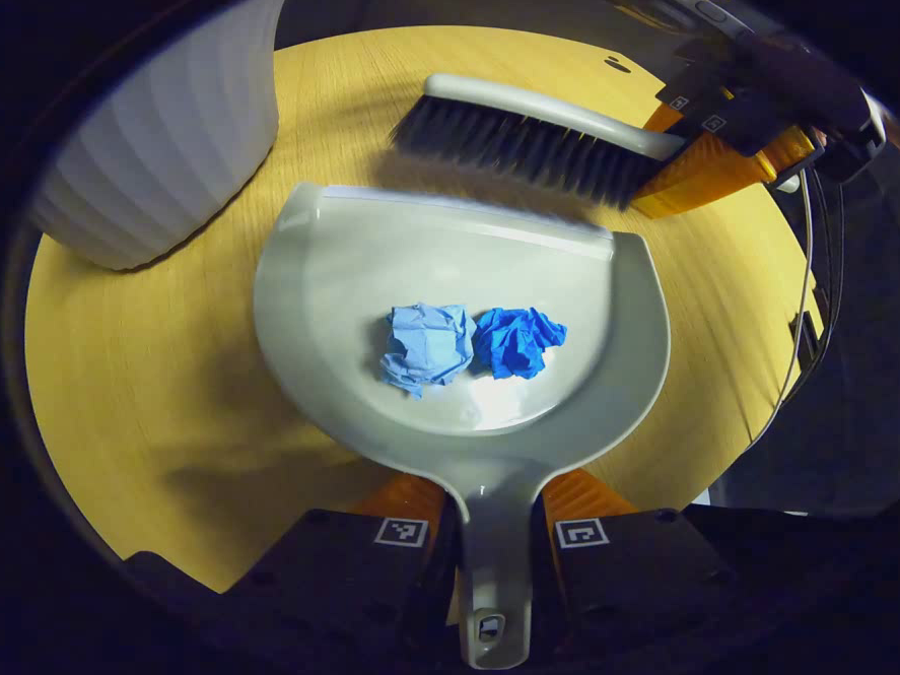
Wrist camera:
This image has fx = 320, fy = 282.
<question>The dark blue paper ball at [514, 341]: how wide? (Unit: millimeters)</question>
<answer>42mm</answer>
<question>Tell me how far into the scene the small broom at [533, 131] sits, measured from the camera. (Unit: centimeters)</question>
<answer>12.6cm</answer>
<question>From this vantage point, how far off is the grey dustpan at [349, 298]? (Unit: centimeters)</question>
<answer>14.2cm</answer>
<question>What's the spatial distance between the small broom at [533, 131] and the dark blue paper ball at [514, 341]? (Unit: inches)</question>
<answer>4.5in</answer>
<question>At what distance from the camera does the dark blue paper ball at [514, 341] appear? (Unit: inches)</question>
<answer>5.5in</answer>
